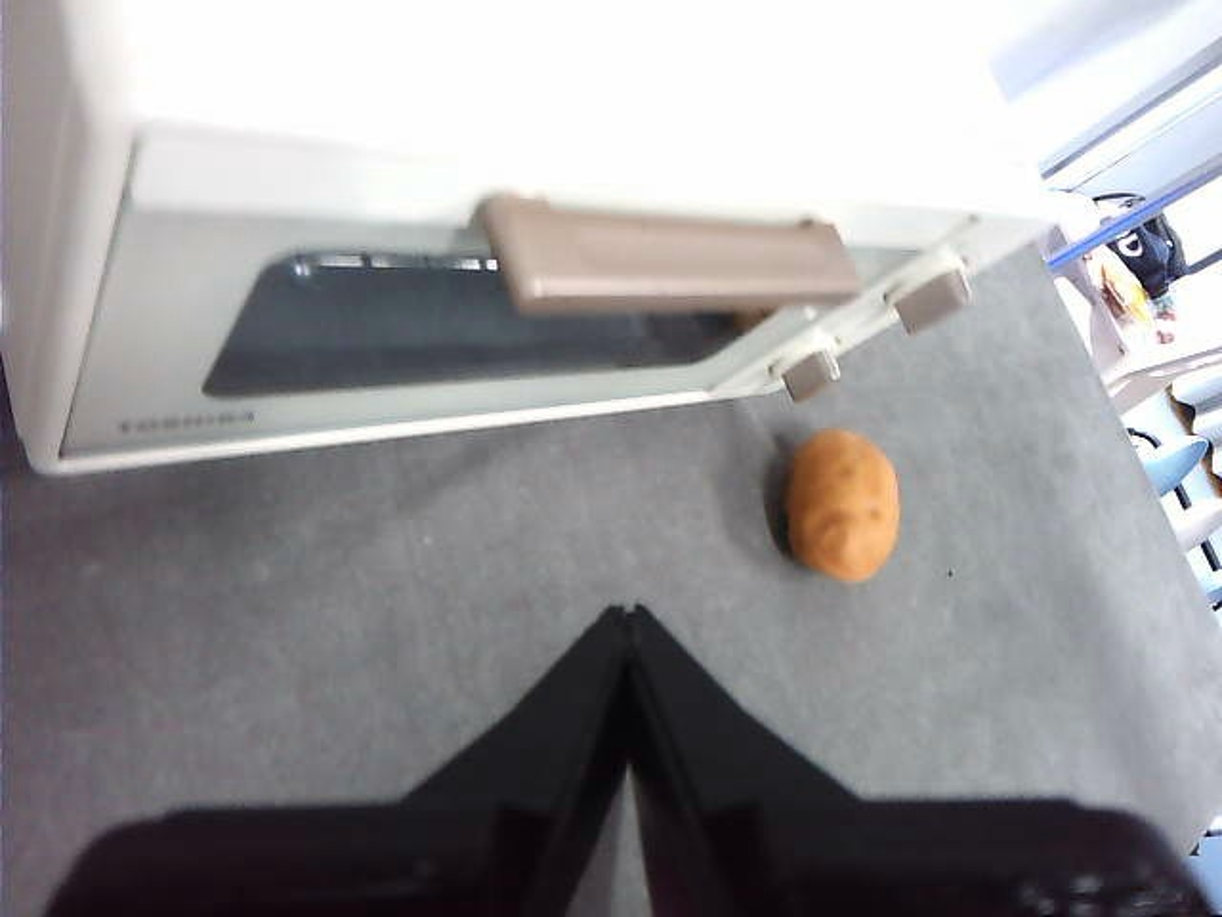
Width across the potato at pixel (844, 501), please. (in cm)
6.3cm.
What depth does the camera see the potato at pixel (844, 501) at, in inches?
18.3in.
